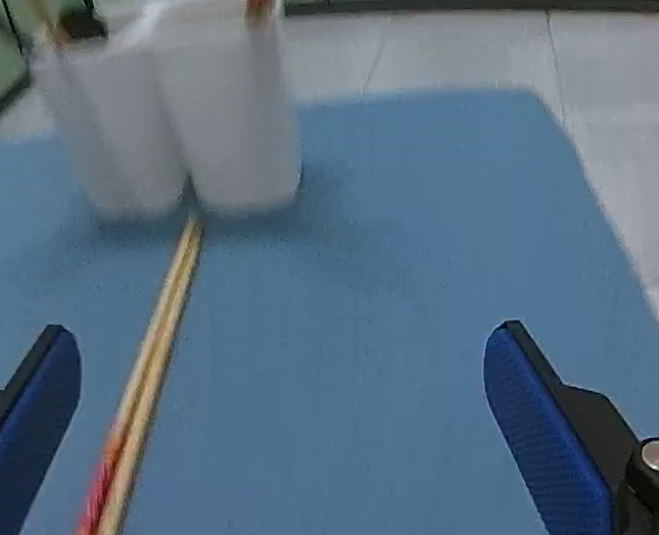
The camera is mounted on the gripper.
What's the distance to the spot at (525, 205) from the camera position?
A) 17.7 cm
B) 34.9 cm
B) 34.9 cm
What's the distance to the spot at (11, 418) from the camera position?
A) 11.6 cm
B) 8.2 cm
B) 8.2 cm
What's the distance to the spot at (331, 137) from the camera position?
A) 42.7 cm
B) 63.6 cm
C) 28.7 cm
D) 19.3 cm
A) 42.7 cm
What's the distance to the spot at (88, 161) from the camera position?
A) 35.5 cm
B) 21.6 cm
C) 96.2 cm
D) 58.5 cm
A) 35.5 cm
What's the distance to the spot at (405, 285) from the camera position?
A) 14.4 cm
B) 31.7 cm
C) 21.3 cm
B) 31.7 cm
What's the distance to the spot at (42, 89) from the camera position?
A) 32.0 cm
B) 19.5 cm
A) 32.0 cm
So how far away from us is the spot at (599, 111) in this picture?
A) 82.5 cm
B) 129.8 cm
B) 129.8 cm
